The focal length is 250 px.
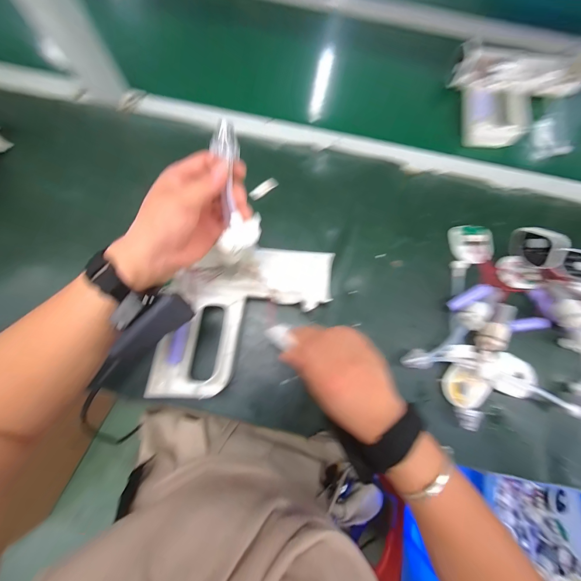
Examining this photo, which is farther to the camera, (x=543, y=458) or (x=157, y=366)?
(x=543, y=458)

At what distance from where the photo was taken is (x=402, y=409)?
0.236 meters

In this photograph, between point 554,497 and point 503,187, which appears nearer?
point 503,187

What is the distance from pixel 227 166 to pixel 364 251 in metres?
0.229

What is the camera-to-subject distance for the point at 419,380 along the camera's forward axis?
330mm

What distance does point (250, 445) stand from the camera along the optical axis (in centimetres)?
38.8

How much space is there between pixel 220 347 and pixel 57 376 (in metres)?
0.141

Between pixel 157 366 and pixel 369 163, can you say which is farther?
pixel 369 163

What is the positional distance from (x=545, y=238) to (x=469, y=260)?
3.23 inches

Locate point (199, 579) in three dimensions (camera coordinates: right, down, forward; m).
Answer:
(-0.056, 0.179, 0.157)

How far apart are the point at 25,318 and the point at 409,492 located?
36.6cm

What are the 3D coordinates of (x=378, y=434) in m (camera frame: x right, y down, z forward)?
(0.078, 0.127, 0.223)

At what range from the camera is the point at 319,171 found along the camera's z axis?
386 millimetres

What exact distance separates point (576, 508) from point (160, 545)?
2.742ft

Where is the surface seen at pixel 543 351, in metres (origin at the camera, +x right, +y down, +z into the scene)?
(0.355, 0.086, 0.357)

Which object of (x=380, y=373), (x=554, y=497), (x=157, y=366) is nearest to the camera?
(x=380, y=373)

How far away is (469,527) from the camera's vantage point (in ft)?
0.660

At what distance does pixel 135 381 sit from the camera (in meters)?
0.305

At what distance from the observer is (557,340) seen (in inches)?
13.77

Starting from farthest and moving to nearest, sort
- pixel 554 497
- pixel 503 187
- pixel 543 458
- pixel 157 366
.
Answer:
pixel 554 497
pixel 503 187
pixel 543 458
pixel 157 366

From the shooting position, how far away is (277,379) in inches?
12.65

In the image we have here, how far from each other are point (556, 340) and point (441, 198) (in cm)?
25.2

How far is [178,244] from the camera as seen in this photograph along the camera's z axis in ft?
0.736
